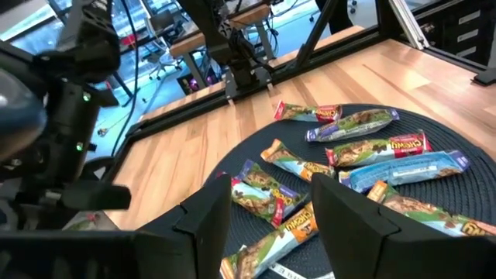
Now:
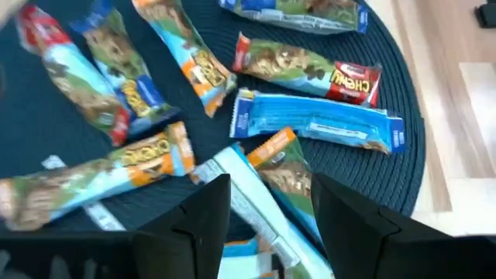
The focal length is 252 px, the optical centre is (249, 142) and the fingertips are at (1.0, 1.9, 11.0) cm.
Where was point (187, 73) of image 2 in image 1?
[304, 175]
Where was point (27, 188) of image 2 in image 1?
[238, 258]
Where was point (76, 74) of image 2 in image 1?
[248, 194]
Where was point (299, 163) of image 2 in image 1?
[397, 195]
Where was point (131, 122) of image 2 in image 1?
[283, 209]
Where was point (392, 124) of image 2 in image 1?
[452, 155]
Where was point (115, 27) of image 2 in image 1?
[258, 170]
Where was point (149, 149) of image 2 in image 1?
[299, 218]
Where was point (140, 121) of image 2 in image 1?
[288, 207]
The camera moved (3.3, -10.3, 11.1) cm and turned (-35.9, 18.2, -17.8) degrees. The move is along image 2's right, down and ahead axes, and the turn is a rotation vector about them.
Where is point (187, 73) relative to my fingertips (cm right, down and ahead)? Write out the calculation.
Match in image 1: (304, 175)
Lens distortion: small
Corrected for the turn = (304, 175) rotated by (35.9, -18.2, 17.8) degrees = (236, 12)
Shift in y = 12 - 73 = -61 px
Pixels from centre = 12 - 142 = -130 px
Depth = (focal length * move down - pixels from centre * move ahead) / shift = (252 * (-10.3) - (-130) * 11.1) / (-61) = (-2595.6 - (-1443)) / (-61) = -1152.6 / (-61) = 18.9 cm
Right of the camera = (x - centre x) * depth / focal length = (187 - 249) * 18.9 / 252 = -4.6 cm
Down from the camera = (y - centre y) * depth / focal length = (73 - 142) * 18.9 / 252 = -5.2 cm
Offset = (right, down, depth) - fingertips = (-4.6, -5.2, 18.9) - (1.0, 1.9, 11.0) = (-5.6, -7.1, 7.9) cm
If I closed now, would that point be between the fingertips? no
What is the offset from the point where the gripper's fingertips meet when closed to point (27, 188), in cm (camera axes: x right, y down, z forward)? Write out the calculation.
Match in image 1: (238, 258)
Lens distortion: small
Corrected for the turn = (238, 258) rotated by (35.9, -18.2, 17.8) degrees = (145, 73)
Shift in x = 145 - 27 = 118 px
Pixels from centre = 145 - 249 = -104 px
Depth = (focal length * move right - pixels from centre * move ahead) / shift = (252 * 3.3 - (-104) * 11.1) / 118 = (831.6 - (-1154.4)) / 118 = 1986 / 118 = 16.8 cm
Right of the camera ~ -15.0 cm
Down from the camera ~ 3.2 cm
Offset = (right, down, depth) - fingertips = (-15.0, 3.2, 16.8) - (1.0, 1.9, 11.0) = (-16.0, 1.3, 5.8) cm
If I closed now, would that point be between the fingertips? no
